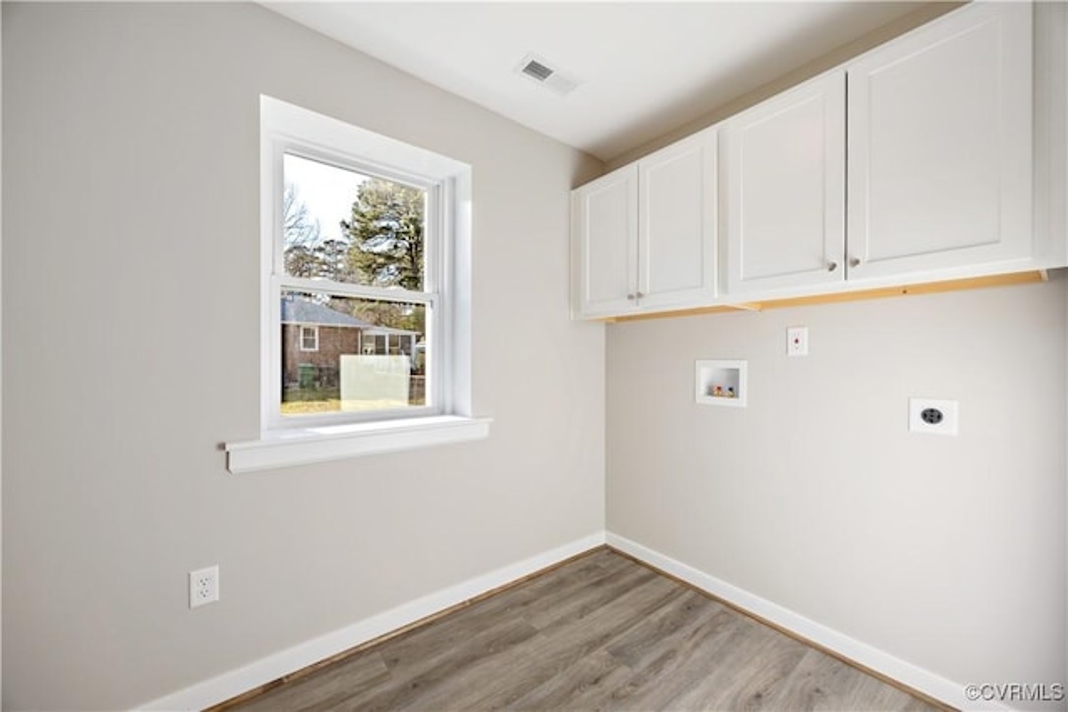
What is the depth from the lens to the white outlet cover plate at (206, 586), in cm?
154.1
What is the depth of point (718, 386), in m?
2.29
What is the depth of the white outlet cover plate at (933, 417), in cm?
160.5
